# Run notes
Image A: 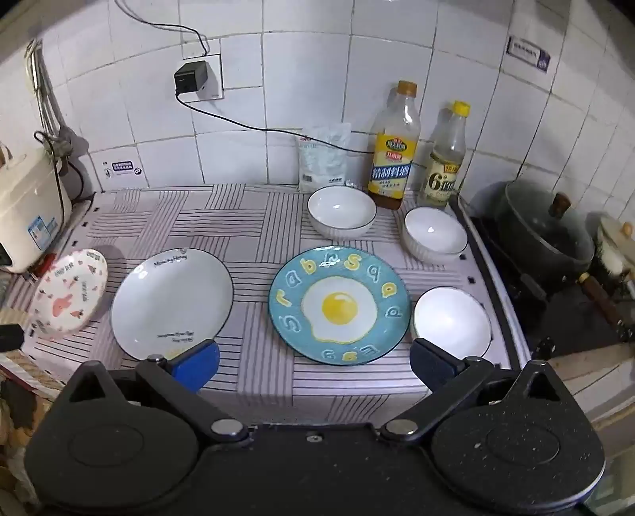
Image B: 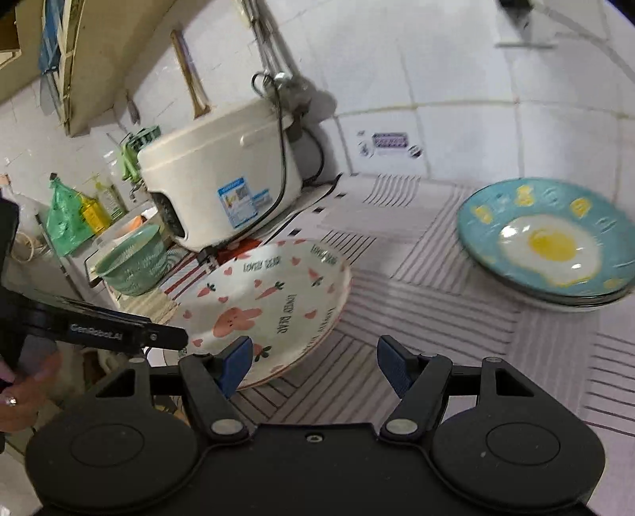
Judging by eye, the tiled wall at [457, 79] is 0.294 m from the camera.
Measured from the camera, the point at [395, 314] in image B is 0.237 m away.
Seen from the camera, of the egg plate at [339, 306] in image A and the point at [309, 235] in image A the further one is the point at [309, 235] in image A.
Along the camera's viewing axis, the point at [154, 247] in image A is 0.495 m out.
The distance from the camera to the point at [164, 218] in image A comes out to 0.547 m.
